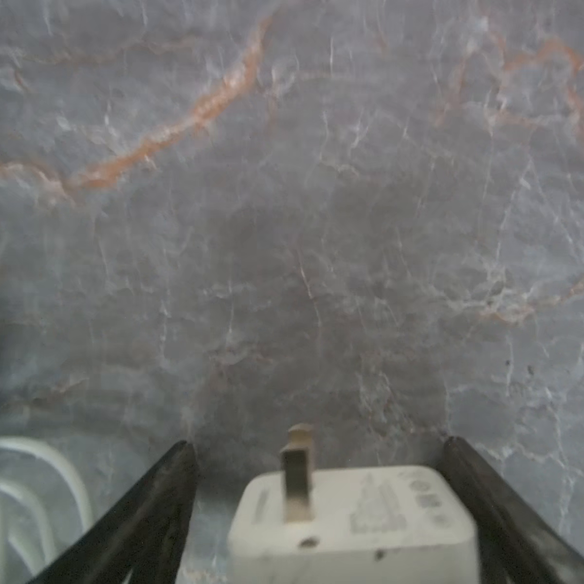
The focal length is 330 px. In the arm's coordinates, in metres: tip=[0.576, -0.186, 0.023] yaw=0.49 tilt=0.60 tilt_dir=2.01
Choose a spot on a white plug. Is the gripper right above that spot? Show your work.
White plug: pixel (352, 521)
Spot straight below the gripper: (319, 463)
Offset right in the picture ≈ 0.006 m
Offset up in the picture ≈ -0.001 m
Picture right, in the arm's axes = (cos(yaw), sin(yaw)) = (cos(0.49), sin(0.49)) = (0.882, 0.471)
Picture up, in the arm's axes = (-sin(yaw), cos(yaw)) = (-0.471, 0.882)
Move = offset right · picture right + offset up · picture up = 0.006 · (0.882, 0.471) + (-0.001) · (-0.471, 0.882) = (0.006, 0.002) m
New position = tip + move = (0.576, -0.186) + (0.006, 0.002) = (0.582, -0.184) m
Length of the move = √(0.006² + 0.002²) = 0.006 m
Lined up (within 0.02 m)? 0.006 < 0.02, so yes
